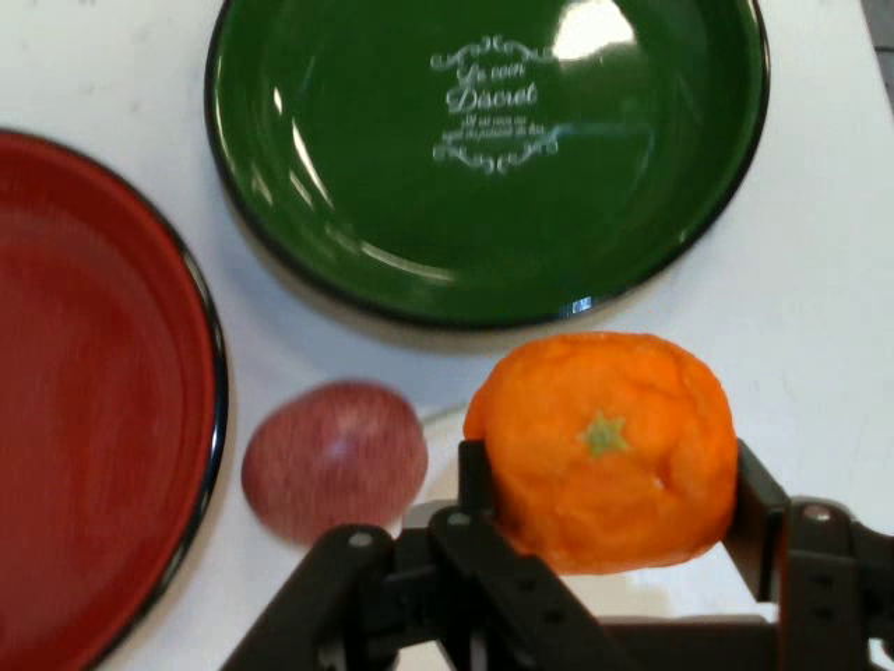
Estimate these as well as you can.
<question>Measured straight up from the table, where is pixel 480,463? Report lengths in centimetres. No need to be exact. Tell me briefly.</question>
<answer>Its height is 17 cm.</answer>
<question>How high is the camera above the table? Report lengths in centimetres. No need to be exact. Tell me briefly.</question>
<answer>It's 33 cm up.</answer>
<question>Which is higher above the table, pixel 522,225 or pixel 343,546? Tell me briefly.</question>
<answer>It's pixel 343,546.</answer>
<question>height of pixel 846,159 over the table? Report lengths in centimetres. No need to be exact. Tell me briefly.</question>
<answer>Its height is 0 cm.</answer>
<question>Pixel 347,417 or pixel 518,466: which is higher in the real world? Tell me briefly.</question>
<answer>Pixel 518,466 is higher.</answer>
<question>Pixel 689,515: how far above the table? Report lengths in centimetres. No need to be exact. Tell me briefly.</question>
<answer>It's 17 cm up.</answer>
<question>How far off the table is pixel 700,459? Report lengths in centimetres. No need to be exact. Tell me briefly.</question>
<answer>It's 18 cm up.</answer>
